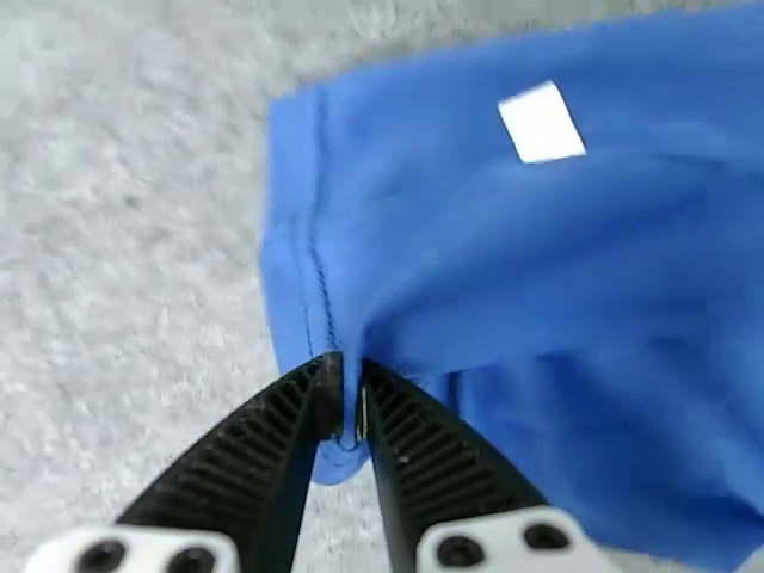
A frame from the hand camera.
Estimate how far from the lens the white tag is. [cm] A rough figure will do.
16 centimetres
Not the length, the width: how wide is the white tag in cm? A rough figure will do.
2 centimetres
